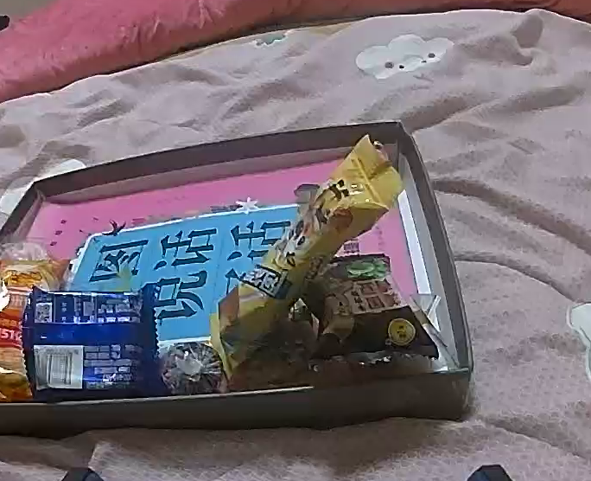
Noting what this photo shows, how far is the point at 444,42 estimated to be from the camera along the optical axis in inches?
20.36

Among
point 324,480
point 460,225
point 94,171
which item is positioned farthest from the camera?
point 94,171

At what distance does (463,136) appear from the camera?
38.9 cm

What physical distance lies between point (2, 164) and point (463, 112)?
46.7 cm

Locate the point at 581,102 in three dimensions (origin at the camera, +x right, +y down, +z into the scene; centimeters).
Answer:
(24.8, -13.0, 40.9)

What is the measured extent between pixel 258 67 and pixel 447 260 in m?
0.374

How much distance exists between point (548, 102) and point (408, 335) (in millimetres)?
310

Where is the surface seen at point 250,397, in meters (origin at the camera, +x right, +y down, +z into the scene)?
(-0.019, 0.065, 0.215)

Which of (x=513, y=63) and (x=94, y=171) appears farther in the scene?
(x=513, y=63)

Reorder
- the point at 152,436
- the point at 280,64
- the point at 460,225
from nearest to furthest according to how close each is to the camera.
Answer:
the point at 152,436, the point at 460,225, the point at 280,64

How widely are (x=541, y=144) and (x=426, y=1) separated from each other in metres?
0.473

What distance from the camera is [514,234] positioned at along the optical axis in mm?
304

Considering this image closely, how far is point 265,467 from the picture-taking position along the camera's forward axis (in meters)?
0.220

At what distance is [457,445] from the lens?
8.20 inches

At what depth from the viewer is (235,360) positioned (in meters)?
0.230

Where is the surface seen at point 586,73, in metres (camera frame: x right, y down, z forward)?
(0.278, -0.173, 0.443)

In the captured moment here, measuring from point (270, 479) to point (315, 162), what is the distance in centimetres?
24.8

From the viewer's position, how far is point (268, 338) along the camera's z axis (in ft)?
0.760

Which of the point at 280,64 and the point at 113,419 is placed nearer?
the point at 113,419

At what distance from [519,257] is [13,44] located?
2.931 feet

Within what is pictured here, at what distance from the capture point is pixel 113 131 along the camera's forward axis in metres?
0.502

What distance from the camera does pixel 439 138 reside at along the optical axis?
40.0 cm

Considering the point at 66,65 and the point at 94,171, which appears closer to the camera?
the point at 94,171
